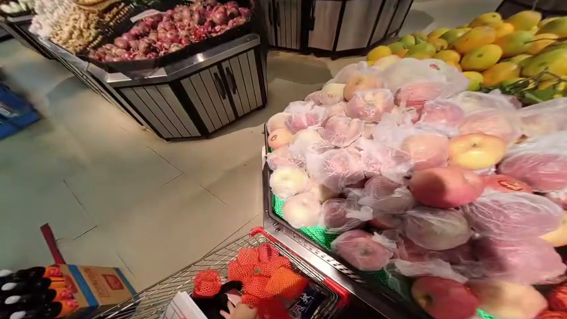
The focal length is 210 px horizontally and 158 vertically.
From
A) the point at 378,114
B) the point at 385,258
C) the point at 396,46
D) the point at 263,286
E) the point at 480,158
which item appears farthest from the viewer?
the point at 396,46

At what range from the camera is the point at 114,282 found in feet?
3.25

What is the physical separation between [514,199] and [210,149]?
1.89 m

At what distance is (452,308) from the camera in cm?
29.1

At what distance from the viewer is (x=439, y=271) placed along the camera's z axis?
308 millimetres

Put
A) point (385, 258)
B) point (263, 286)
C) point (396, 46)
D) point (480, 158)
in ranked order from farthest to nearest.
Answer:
point (396, 46) > point (263, 286) > point (480, 158) > point (385, 258)

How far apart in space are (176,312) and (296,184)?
630mm

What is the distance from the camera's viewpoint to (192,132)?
1.89m

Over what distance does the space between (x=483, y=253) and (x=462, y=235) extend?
67 mm

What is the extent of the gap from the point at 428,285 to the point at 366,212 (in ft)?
0.55

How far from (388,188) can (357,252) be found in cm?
15.2

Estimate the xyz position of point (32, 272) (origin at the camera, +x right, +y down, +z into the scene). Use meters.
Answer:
(-1.137, 0.671, 0.728)

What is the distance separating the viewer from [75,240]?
1.36 meters

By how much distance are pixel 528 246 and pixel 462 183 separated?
137 millimetres

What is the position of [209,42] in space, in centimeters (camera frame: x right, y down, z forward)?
(-50.1, -100.4, 150.7)

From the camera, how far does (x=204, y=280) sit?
568 mm

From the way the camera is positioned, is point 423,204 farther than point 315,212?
No

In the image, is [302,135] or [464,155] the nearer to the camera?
[464,155]

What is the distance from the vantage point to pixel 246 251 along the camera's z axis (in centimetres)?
71.5

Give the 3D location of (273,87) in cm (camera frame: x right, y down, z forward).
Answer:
(-12.8, -99.2, 242.3)

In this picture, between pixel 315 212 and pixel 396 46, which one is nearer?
pixel 315 212

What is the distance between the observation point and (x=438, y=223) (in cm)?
31.3

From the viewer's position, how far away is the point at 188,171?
1786 mm
